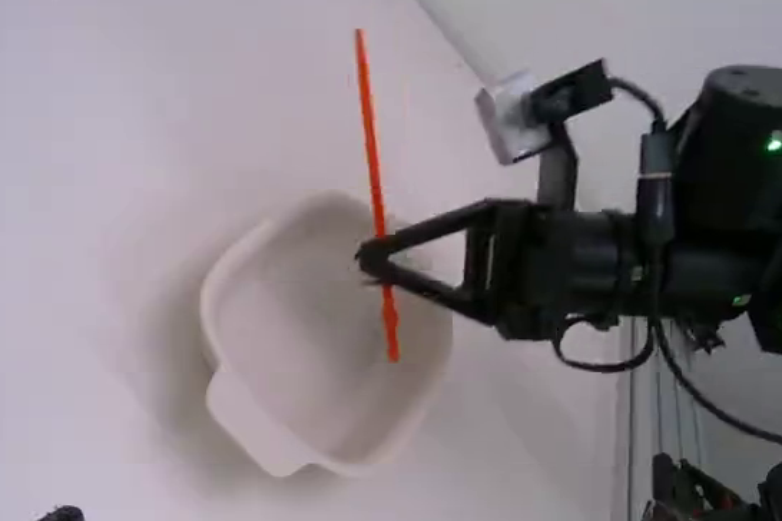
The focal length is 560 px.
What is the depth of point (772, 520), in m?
0.414
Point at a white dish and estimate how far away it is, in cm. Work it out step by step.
Position in the image: (307, 390)
Edge pixels: (237, 242), (396, 450)
Size in pixels = √((396 - 237)² + (450 - 242)²) = 262 px
Actual size ≈ 14.6 cm
Depth = focal length × actual size / size in pixels = 560 × 14.6 / 262 = 31.2 cm
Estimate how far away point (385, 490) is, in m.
0.352
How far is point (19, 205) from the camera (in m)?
0.277
